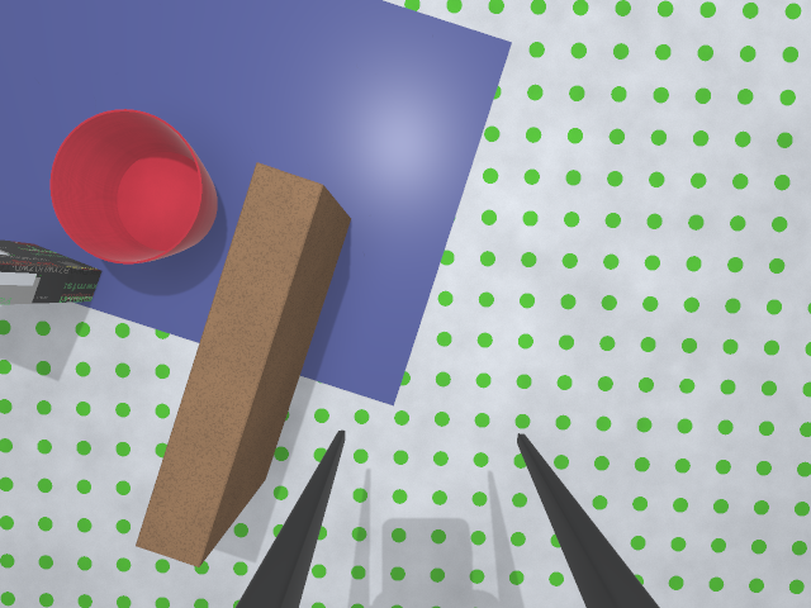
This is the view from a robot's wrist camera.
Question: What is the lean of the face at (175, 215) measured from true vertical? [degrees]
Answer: ~90°

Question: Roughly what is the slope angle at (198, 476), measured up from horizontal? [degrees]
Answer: ~0°

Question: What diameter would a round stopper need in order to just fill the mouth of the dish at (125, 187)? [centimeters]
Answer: ~9.7 cm

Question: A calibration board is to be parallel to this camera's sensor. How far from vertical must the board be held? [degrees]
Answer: ~88°

